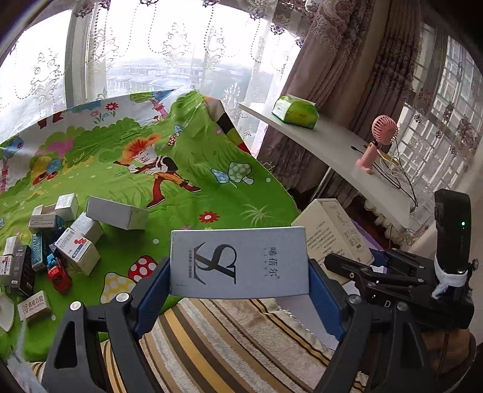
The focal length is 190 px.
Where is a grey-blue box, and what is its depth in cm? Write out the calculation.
Pixel: (240, 261)
Endpoints: (236, 229), (238, 299)
Size in pixels = √((238 - 236)² + (299 - 229)²) = 70 px
Real size ≈ 4.0 cm
Depth = focal length × real size / size in pixels = 190 × 4.0 / 70 = 10.9 cm
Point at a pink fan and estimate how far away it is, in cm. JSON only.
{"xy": [379, 142], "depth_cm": 40.3}
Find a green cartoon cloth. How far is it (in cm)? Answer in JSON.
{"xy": [187, 157], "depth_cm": 39.7}
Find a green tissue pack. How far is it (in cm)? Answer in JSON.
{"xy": [294, 112], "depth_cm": 51.5}
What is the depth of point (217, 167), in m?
0.41
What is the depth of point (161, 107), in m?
0.50
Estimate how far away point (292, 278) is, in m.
0.10
